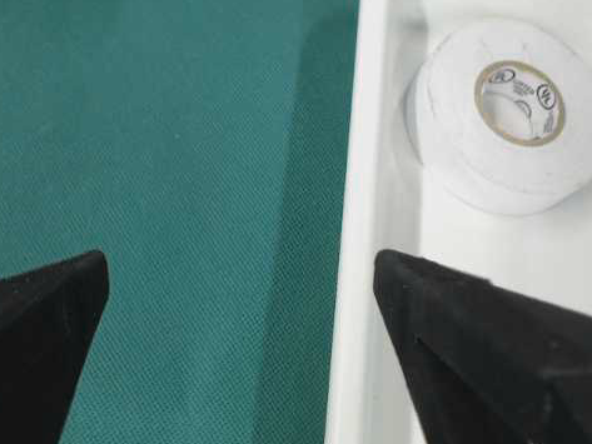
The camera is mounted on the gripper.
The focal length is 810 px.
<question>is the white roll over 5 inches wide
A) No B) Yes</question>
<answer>A</answer>
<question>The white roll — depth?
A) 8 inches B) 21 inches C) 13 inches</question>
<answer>C</answer>
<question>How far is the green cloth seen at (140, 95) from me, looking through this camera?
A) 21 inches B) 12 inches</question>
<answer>B</answer>
